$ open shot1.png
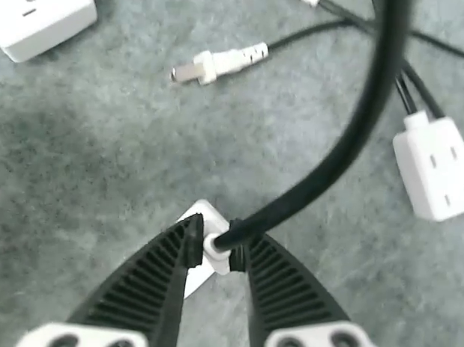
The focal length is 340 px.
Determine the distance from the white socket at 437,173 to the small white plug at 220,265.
12.8 cm
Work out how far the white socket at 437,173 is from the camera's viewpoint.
17.7 cm
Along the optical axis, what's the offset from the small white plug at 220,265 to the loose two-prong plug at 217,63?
4.6 cm
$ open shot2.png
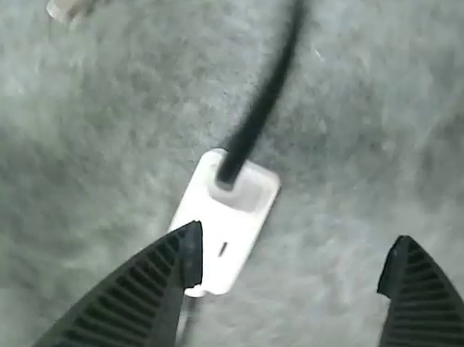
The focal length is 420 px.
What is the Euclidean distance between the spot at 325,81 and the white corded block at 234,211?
6.2 cm
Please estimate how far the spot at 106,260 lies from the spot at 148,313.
10.2 cm
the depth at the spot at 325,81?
16.0 cm
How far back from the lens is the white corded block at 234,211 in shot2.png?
16.7 cm
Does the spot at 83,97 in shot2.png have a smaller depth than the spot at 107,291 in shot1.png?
No
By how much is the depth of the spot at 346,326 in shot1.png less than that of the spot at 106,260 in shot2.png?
10.9 cm
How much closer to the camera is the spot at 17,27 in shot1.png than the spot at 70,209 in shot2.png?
3.0 cm
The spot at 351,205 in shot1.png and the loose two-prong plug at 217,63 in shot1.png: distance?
10.7 cm
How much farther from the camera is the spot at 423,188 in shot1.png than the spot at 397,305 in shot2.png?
8.5 cm
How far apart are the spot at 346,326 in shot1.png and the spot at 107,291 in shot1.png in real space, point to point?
6.0 cm
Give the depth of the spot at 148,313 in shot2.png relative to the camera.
9.2 cm
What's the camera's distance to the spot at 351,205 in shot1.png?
19.0 cm
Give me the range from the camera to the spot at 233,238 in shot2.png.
17.0 cm
